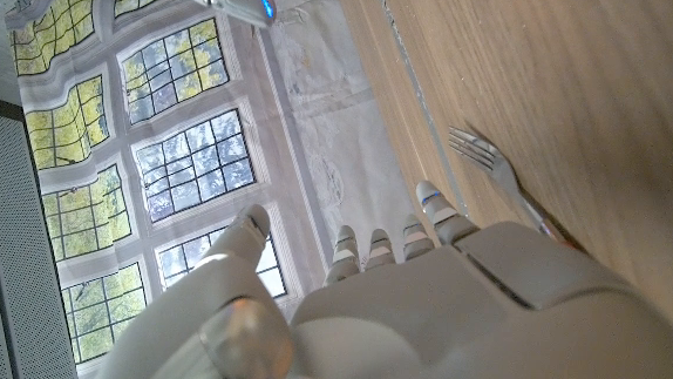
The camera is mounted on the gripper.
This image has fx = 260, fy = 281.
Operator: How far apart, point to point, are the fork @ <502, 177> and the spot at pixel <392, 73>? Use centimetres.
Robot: 24.6 cm
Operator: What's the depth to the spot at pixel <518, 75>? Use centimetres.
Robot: 14.0 cm
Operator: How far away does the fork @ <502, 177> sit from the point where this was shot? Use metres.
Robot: 0.181 m
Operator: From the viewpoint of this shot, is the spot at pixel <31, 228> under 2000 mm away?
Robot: Yes
